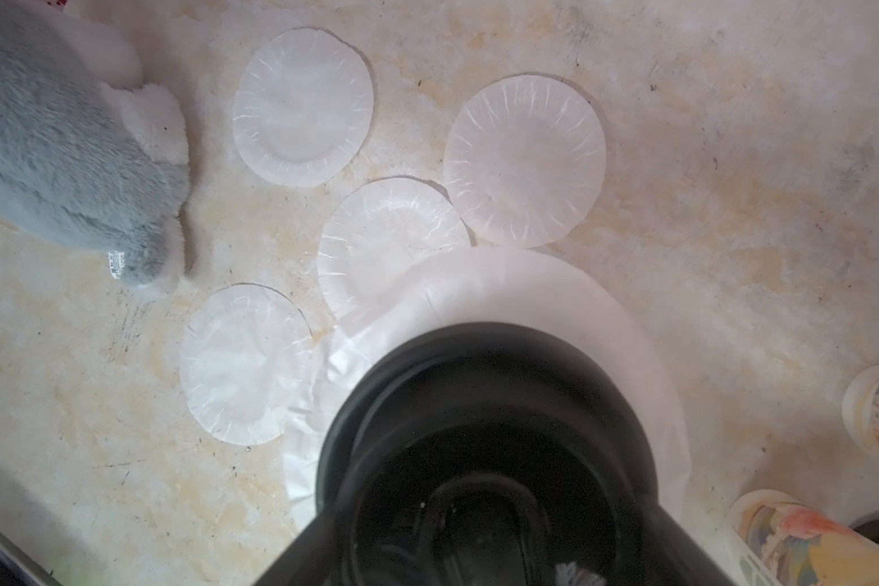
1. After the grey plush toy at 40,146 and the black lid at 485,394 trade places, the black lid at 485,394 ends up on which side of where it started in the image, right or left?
Left.
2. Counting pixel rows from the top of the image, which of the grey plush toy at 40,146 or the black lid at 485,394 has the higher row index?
The black lid.
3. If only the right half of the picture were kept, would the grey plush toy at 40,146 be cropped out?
Yes.
